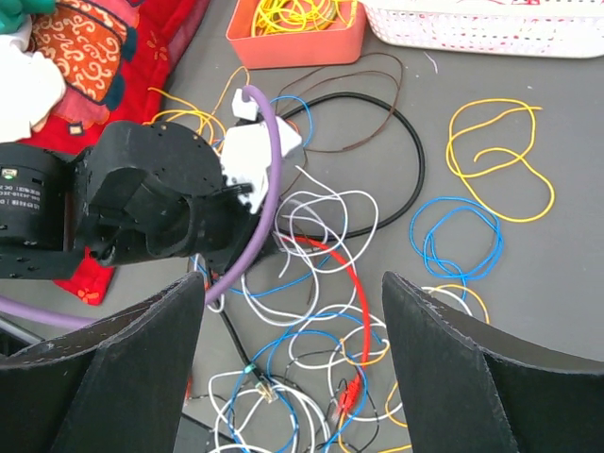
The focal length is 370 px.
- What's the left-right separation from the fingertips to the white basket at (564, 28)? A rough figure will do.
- right by 278 mm
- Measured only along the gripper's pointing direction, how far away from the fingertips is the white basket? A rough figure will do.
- about 322 mm
